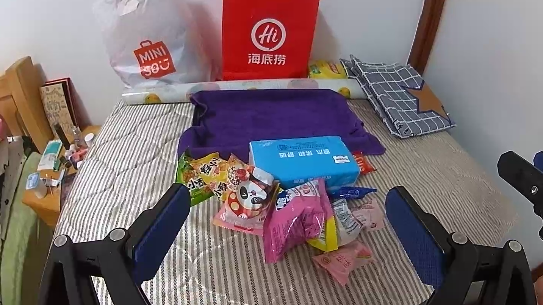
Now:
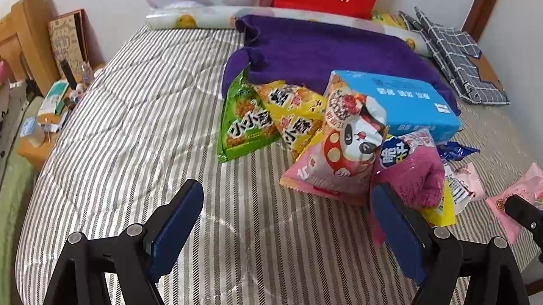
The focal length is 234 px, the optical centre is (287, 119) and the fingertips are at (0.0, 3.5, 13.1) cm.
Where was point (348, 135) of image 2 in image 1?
[243, 193]
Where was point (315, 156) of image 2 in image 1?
[226, 206]
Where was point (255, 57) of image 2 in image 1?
[201, 132]
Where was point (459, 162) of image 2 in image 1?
[362, 199]
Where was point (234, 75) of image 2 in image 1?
[180, 154]
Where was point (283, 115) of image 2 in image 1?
[210, 180]
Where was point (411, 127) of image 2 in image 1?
[305, 180]
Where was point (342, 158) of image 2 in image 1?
[241, 207]
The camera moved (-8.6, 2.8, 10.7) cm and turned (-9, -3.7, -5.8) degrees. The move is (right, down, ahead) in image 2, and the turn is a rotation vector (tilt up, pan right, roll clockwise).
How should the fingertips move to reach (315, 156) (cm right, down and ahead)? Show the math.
In image 1: (226, 206)
Lens distortion: too large to triangulate
Depth by eye ≈ 17.3 cm
Right of the camera = (x - centre x) × depth / focal length = (315 - 287) × 17.3 / 234 = 2.1 cm
Down from the camera = (y - centre y) × depth / focal length = (156 - 119) × 17.3 / 234 = 2.7 cm
Offset = (right, down, depth) - fingertips = (2.1, 2.7, 17.3) - (0.0, 3.5, 13.1) = (2.1, -0.8, 4.2) cm
If I closed now, would that point be between the fingertips? no
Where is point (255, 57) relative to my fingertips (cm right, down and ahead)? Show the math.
In image 1: (201, 132)
Lens distortion: too large to triangulate
Depth by eye ≈ 30.2 cm
Right of the camera ≈ -4.4 cm
Down from the camera ≈ -8.4 cm
Offset = (right, down, depth) - fingertips = (-4.4, -8.4, 30.2) - (0.0, 3.5, 13.1) = (-4.4, -11.9, 17.1) cm
If I closed now, would that point be between the fingertips? no
